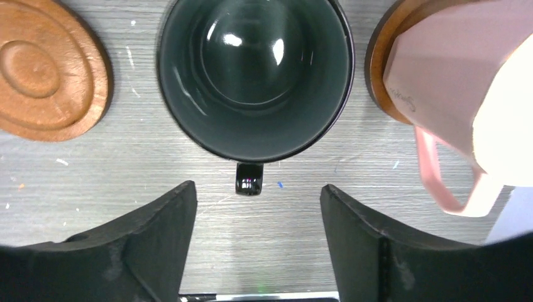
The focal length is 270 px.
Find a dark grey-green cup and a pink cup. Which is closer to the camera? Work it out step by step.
Dark grey-green cup: pixel (254, 75), depth ≈ 20.2 cm
Pink cup: pixel (466, 94), depth ≈ 11.9 cm
Depths: 11.9 < 20.2
Answer: pink cup
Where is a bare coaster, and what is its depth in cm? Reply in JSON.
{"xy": [44, 72], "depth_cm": 19.9}
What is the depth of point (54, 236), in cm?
27.2
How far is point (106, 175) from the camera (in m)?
0.246
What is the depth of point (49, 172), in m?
0.241
